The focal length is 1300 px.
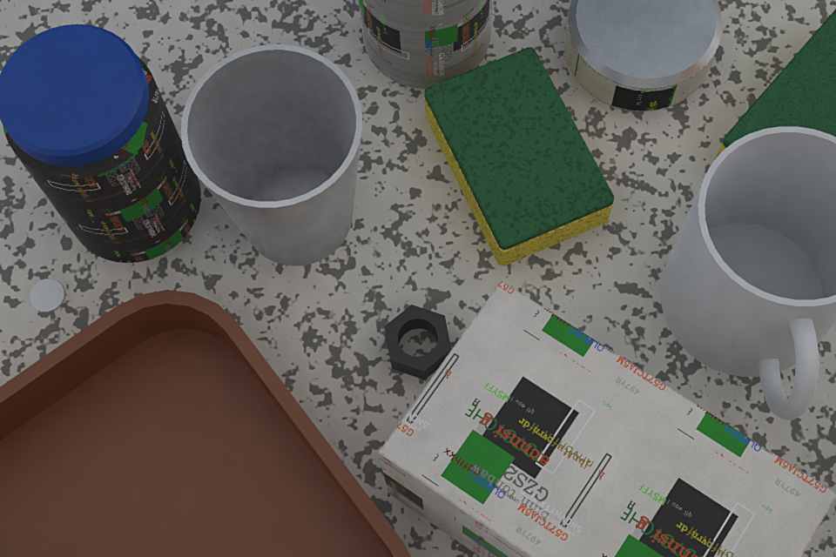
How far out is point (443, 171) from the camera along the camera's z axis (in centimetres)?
72.4

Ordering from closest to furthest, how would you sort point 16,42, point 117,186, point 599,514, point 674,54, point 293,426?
1. point 599,514
2. point 117,186
3. point 293,426
4. point 674,54
5. point 16,42

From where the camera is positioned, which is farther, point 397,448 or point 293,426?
point 293,426

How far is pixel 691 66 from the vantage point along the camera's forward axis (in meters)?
0.70

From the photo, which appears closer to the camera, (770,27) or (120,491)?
(120,491)

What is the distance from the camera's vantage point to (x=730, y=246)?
2.297ft

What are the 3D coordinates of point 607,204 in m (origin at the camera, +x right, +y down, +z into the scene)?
(0.100, -0.039, 0.682)

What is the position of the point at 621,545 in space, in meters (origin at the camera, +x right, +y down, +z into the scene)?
(0.087, 0.114, 0.555)

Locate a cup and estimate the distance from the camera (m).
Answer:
[278,148], 0.703 m

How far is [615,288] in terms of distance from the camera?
0.70 metres

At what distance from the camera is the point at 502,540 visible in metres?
0.56

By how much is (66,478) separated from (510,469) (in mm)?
243

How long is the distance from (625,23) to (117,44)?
0.28m

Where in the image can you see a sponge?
(517, 156)

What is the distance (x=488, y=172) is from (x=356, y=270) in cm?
8.9

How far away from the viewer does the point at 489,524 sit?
56.0cm

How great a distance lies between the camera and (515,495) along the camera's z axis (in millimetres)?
564

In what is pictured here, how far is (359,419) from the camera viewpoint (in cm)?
67.7

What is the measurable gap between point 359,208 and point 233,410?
0.13 m
